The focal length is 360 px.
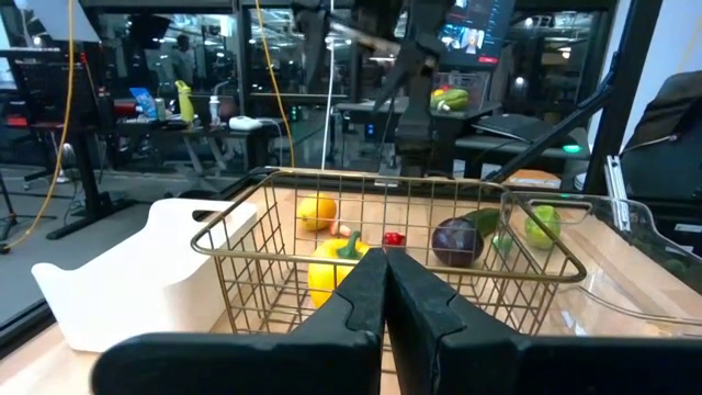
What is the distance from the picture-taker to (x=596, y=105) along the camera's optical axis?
66.6 centimetres

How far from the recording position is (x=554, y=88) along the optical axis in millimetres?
3300

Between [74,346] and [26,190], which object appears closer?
[74,346]

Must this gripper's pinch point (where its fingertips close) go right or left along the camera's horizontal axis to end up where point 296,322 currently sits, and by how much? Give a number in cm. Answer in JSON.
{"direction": "left", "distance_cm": 6.8}

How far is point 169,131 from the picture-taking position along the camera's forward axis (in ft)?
6.718

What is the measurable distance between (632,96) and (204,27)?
3417mm

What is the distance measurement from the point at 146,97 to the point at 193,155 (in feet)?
3.408

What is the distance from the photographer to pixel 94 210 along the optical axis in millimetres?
2850

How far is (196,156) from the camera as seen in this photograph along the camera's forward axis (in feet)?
10.423

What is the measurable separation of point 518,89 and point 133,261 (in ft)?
11.857

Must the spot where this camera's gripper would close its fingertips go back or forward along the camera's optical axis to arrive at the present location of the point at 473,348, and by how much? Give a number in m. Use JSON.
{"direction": "back", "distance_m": 0.062}

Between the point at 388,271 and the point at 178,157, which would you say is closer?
the point at 388,271

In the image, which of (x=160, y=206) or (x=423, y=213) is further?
(x=423, y=213)

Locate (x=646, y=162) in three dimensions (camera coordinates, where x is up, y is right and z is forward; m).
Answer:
(0.114, 0.865, 1.038)

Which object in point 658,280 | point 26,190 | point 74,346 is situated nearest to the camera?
point 74,346

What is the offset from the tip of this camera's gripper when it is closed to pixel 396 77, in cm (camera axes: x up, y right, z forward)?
(16.0, 3.8, 29.3)

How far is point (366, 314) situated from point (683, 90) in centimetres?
138.2

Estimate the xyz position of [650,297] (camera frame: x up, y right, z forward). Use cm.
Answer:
(-11.1, 34.1, 40.3)

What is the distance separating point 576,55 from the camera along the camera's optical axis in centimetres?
321.1

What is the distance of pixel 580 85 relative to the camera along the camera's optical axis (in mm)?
3295

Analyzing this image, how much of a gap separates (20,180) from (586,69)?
17.171ft

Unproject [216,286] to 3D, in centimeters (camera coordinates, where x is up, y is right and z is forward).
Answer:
(-8.3, -13.3, 34.3)

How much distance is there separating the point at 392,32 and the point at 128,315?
39.1cm

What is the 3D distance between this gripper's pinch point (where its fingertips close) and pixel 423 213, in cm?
54.3

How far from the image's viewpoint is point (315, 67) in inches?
15.95

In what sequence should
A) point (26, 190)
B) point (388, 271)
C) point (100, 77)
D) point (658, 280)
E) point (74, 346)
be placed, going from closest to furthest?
point (388, 271) → point (74, 346) → point (658, 280) → point (100, 77) → point (26, 190)

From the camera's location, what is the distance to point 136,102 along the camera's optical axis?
2.129 metres
